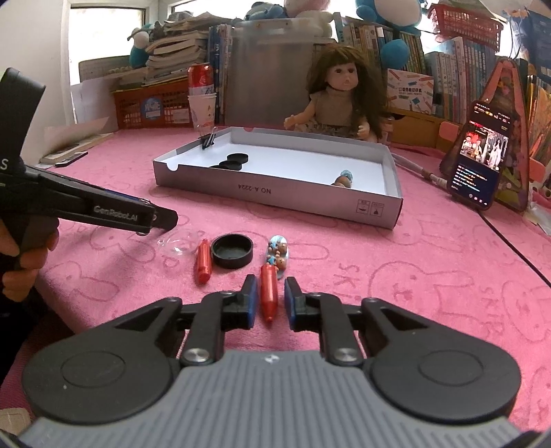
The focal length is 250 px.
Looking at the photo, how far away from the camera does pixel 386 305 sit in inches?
3.24

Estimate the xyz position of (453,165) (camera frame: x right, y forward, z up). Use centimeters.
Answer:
(27.4, 31.3, 8.1)

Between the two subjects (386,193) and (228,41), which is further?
(228,41)

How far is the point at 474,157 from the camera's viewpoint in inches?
11.33

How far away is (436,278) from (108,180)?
45.7 centimetres

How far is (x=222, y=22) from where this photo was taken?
22.03 inches

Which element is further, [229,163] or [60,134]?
[60,134]

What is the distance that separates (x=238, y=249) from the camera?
0.695 ft

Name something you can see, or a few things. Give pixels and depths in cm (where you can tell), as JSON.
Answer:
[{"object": "clear dome", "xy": [177, 246]}, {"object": "red capsule", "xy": [269, 296], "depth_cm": 15.1}, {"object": "black cap", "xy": [231, 251], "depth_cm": 21.0}, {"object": "bear hair clip", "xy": [277, 253], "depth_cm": 19.6}]

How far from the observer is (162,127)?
728 millimetres

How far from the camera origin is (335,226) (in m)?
0.251

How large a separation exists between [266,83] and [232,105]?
0.112 m

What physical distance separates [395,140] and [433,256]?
0.433 m

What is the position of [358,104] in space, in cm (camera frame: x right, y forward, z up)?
(18.2, 48.4, 24.4)

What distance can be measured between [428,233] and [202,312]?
0.826 ft

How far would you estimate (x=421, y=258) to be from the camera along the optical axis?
0.207 metres

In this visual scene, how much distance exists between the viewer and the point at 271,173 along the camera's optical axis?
0.362 metres

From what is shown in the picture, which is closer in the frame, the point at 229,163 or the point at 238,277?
the point at 238,277
